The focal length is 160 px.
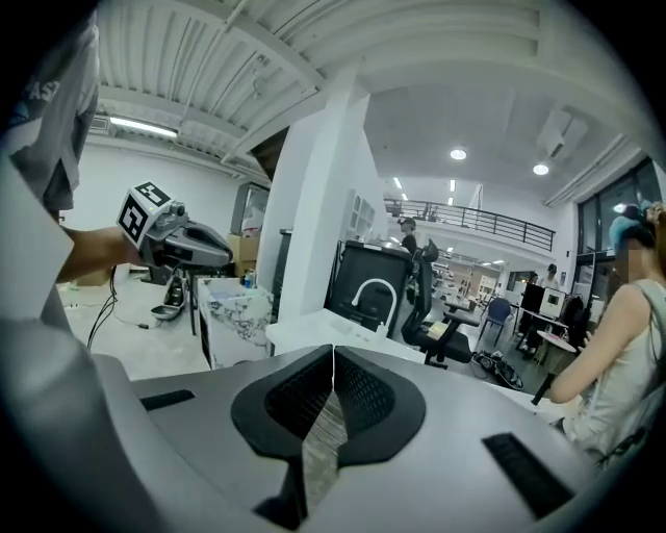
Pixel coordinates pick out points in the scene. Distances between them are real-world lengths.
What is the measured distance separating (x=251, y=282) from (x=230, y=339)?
1.484 feet

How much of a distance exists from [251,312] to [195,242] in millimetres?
919

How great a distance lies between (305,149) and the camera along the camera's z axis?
1531 millimetres

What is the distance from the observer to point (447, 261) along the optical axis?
4.86 m

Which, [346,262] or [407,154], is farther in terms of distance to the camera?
[407,154]

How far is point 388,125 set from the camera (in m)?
3.00

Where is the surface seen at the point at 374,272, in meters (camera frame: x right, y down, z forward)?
(0.286, 0.038, 1.121)

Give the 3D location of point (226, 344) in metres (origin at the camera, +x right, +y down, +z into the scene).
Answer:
(-0.701, 0.499, 0.838)

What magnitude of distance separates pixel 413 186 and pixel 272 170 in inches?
203.20

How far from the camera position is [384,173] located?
5.12 m

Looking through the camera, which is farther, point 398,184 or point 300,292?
point 398,184

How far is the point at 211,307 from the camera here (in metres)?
0.74

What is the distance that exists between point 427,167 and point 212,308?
6.28 metres

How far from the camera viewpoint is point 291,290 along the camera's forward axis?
0.96m

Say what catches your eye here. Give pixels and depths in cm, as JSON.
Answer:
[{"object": "faucet", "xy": [394, 302], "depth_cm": 72.6}]

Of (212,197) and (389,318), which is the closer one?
(389,318)

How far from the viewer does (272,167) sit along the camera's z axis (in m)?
2.58

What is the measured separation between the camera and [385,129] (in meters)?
3.17
